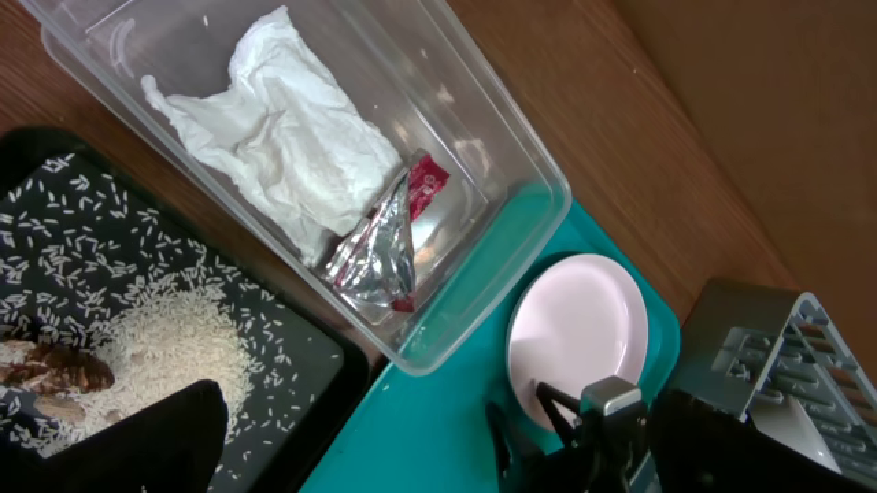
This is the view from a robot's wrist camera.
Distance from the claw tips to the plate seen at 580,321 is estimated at 0.41 m.
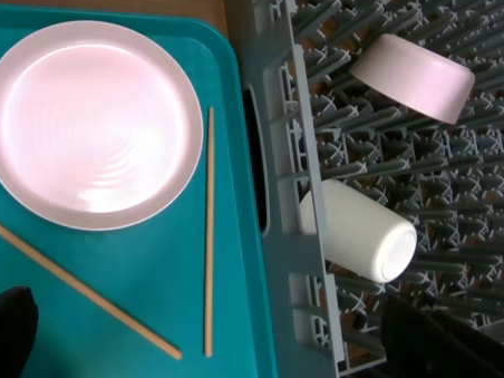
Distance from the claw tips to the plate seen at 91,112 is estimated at 0.27 m.
